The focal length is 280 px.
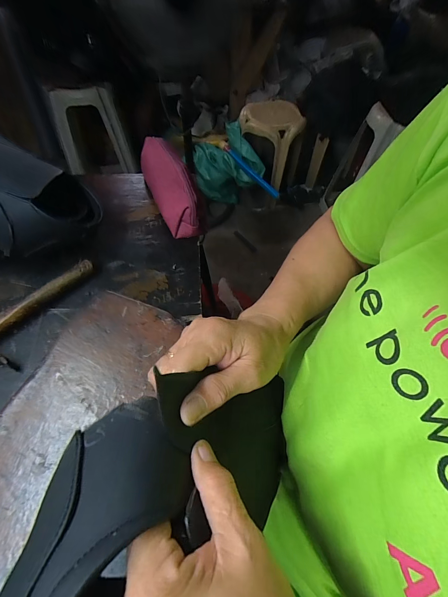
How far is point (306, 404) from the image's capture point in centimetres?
24.5

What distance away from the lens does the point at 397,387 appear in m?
0.172

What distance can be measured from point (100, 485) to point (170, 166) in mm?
441

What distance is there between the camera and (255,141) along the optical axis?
4.464 feet

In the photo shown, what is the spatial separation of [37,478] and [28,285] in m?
0.253

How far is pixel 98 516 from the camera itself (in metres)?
0.132

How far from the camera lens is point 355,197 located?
27.7 cm

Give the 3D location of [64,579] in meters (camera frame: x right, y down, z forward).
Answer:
(-0.066, 0.116, 0.115)

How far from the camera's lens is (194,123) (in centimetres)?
156.6

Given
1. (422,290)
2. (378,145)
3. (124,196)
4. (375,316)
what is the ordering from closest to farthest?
(422,290) < (375,316) < (124,196) < (378,145)

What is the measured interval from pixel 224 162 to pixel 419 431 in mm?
1486

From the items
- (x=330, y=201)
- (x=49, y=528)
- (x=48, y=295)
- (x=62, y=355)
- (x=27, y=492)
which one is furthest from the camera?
(x=330, y=201)

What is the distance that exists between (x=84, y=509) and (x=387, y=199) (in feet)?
0.944

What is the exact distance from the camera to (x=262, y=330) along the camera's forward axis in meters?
0.225

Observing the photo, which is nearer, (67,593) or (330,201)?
(67,593)

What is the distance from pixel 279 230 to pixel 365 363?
1399 millimetres

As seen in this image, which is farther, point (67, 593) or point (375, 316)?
point (375, 316)

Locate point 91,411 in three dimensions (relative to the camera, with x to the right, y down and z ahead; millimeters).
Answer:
(-136, 116, 286)

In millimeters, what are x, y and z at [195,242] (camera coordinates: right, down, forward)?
(-46, -91, 450)

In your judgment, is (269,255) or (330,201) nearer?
(269,255)

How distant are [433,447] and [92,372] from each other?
30.3cm

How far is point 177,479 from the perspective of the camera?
0.160 m

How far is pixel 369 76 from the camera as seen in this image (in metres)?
1.305
